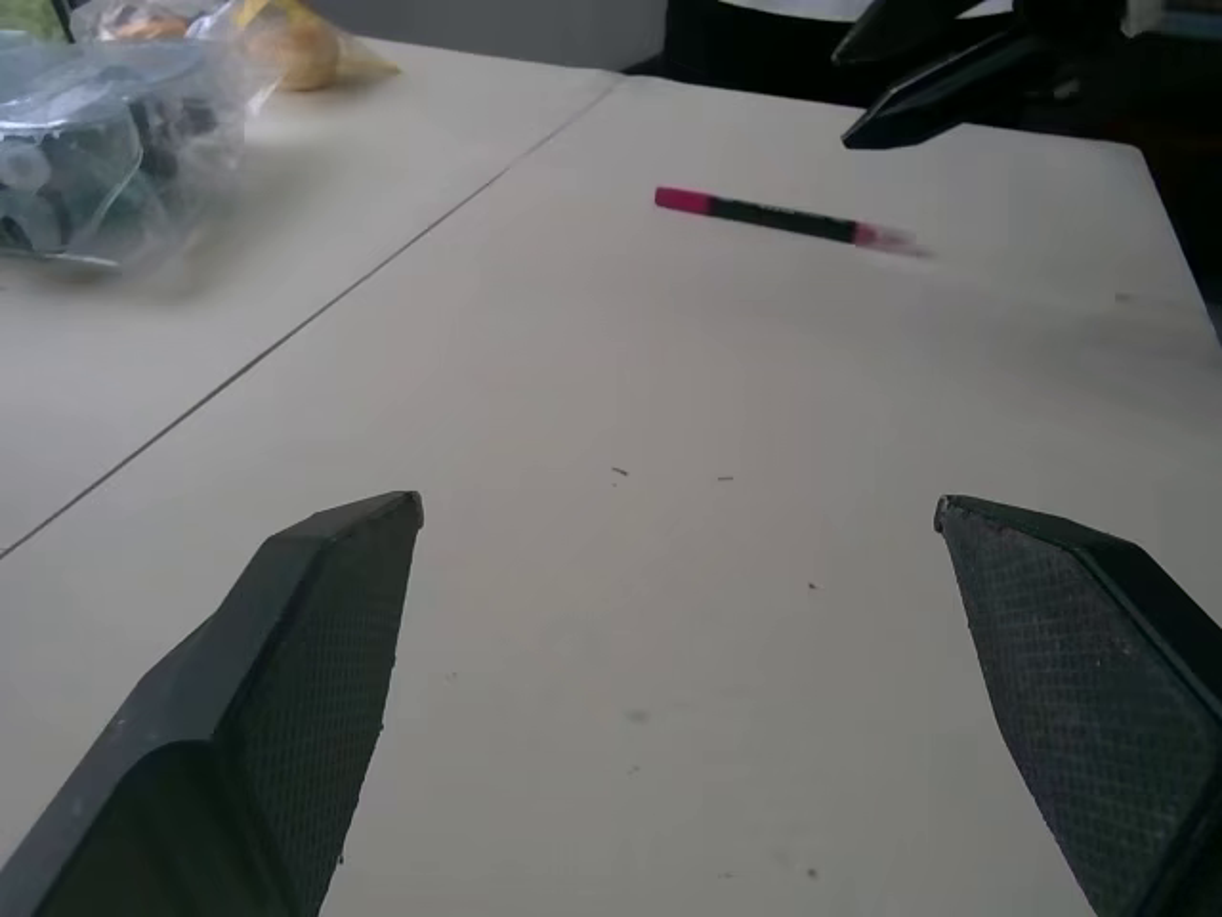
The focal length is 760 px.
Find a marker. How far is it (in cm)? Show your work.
Pixel: (776, 214)
Edges: (655, 194), (919, 246)
Span in pixels = sqrt((919 - 655)^2 + (246 - 194)^2) = 269 px
Actual span ≈ 14.3 cm
Distance = focal length * actual span / span in pixels = 760 * 14.3 / 269 = 40.4 cm
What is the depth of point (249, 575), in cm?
7.2
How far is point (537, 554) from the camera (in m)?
0.223
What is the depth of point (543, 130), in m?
0.491
